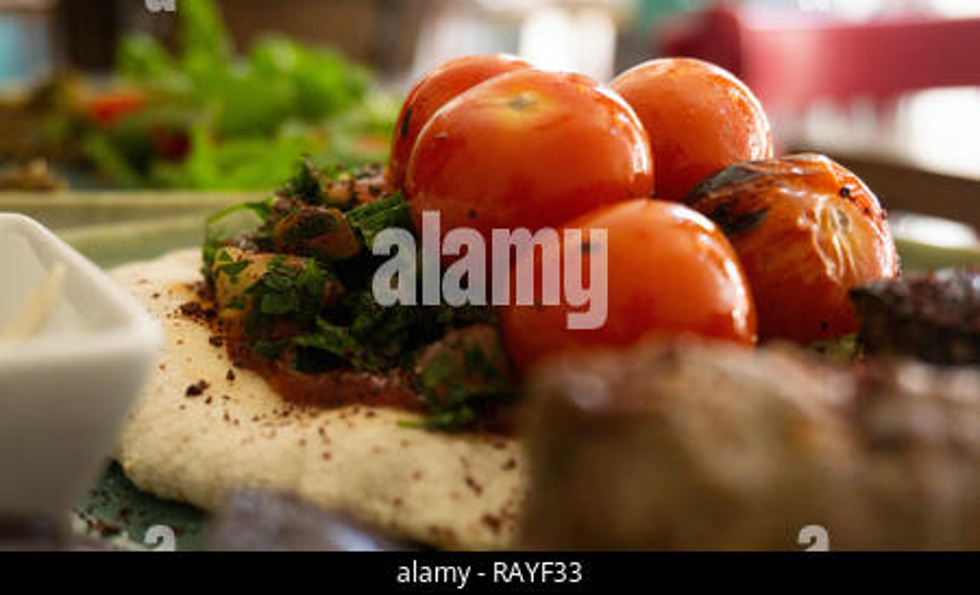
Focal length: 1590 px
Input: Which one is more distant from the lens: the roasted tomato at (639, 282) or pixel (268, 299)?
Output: Pixel (268, 299)
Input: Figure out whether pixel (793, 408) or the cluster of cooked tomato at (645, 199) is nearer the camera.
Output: Pixel (793, 408)
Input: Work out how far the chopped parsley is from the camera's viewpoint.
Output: Approximately 23.5 centimetres
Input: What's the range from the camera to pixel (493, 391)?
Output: Approximately 20.9 centimetres
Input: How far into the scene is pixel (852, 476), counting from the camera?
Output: Approximately 16.3 centimetres
